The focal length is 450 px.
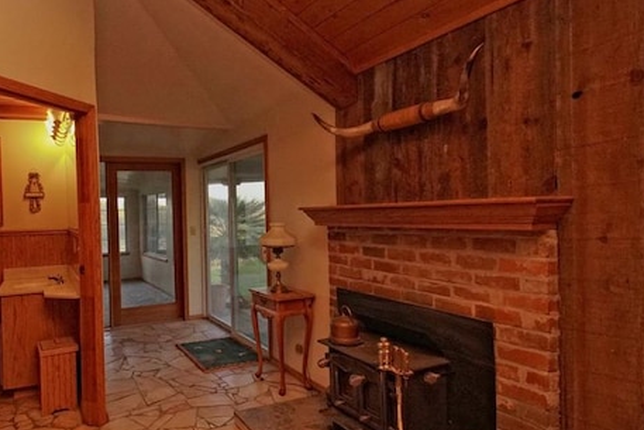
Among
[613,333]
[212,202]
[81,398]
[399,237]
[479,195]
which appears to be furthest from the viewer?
[212,202]

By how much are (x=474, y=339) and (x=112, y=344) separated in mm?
3860

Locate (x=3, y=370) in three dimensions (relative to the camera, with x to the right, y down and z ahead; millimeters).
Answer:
(-2442, 1189, 3304)

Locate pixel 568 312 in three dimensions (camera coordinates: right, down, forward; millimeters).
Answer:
(973, 385, 1933)

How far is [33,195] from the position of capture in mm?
3793

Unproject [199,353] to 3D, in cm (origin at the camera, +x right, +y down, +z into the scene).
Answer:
(-122, 135, 442)

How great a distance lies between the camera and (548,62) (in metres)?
1.93

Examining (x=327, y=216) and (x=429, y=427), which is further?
(x=327, y=216)

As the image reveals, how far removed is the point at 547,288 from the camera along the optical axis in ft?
6.36

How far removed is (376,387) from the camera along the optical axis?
242 centimetres

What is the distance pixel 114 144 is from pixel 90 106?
247 cm

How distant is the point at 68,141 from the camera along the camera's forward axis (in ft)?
12.3

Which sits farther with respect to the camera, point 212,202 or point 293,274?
point 212,202

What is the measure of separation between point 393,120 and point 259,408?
204 cm

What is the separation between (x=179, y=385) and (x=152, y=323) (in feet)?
6.84

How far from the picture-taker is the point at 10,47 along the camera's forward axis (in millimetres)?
2260

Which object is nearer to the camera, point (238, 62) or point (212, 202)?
point (238, 62)

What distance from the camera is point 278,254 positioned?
3669 mm

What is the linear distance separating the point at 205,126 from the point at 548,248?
3.56 m

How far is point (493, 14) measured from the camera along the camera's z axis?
2097 millimetres

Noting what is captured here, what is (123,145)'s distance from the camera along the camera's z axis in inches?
205

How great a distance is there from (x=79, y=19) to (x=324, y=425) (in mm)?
2996

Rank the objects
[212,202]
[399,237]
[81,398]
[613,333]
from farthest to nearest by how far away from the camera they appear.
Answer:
[212,202] → [81,398] → [399,237] → [613,333]
